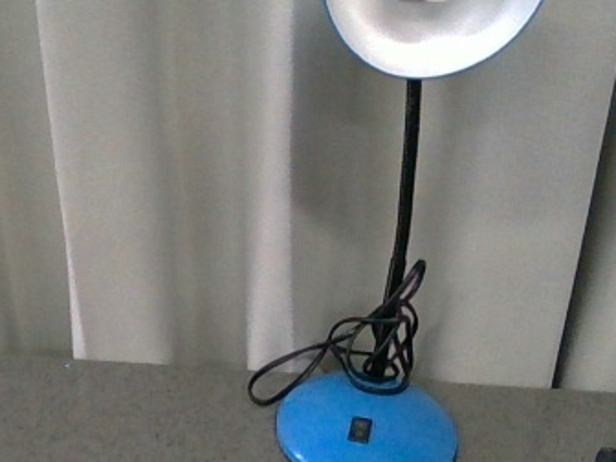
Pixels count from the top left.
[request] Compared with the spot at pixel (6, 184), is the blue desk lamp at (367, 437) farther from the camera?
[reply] No.
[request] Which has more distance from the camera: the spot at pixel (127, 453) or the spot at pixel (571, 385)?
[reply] Farther: the spot at pixel (571, 385)
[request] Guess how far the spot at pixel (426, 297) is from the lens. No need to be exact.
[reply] Close to 619 millimetres.
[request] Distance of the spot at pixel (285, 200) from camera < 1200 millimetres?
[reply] Yes.
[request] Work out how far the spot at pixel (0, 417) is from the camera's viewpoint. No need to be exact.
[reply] It's about 553 millimetres away.
